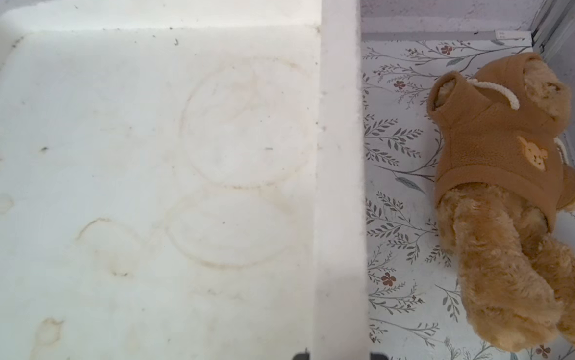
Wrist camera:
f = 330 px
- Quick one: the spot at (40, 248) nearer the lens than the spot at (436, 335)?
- Yes.
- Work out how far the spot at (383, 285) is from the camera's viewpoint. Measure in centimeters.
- 34.5 cm.
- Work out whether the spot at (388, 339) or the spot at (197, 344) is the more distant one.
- The spot at (388, 339).
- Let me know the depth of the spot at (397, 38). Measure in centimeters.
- 48.1 cm.
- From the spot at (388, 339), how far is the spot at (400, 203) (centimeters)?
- 14.1 cm.
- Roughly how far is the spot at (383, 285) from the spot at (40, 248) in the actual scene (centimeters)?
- 29.5 cm.
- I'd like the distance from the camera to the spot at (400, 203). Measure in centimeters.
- 37.7 cm.
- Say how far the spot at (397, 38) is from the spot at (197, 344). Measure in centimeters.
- 48.5 cm.
